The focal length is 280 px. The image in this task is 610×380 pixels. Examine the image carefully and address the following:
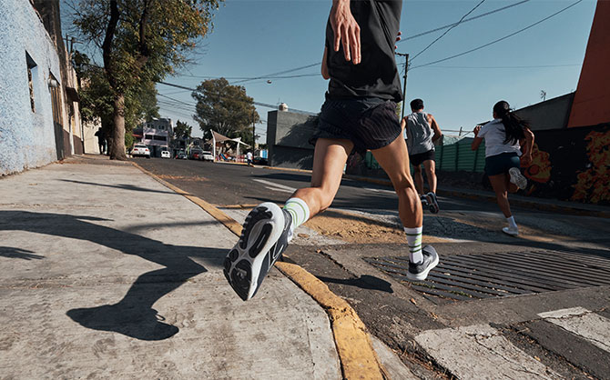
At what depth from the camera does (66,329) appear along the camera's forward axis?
94cm

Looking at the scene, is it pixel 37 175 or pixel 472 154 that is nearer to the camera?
pixel 37 175

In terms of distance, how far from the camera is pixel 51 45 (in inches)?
388

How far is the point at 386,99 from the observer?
1542mm

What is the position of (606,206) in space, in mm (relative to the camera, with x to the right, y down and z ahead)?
(8891, 496, 8273)

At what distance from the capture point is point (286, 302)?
4.13ft

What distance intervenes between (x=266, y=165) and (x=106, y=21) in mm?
20592

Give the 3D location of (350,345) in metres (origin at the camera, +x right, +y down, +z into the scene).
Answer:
(0.17, 0.57, 1.03)

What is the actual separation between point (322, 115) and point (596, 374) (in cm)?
160

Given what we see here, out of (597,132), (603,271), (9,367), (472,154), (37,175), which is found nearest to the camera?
(9,367)

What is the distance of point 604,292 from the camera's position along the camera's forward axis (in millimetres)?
1938

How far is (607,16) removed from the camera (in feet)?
29.8

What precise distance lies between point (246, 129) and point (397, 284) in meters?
53.6

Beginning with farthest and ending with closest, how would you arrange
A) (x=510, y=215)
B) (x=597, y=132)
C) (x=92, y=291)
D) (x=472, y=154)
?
(x=472, y=154) > (x=597, y=132) > (x=510, y=215) > (x=92, y=291)

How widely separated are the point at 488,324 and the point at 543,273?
132 cm

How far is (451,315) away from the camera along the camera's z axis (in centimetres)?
142

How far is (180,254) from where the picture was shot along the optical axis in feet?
5.66

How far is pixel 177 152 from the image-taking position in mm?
48625

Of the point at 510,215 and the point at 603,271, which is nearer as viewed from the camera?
the point at 603,271

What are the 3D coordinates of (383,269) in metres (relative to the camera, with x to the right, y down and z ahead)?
(0.56, 0.57, 2.01)

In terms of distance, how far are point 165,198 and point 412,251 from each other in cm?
313

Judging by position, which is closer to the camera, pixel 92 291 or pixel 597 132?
pixel 92 291

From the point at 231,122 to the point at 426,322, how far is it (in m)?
52.5
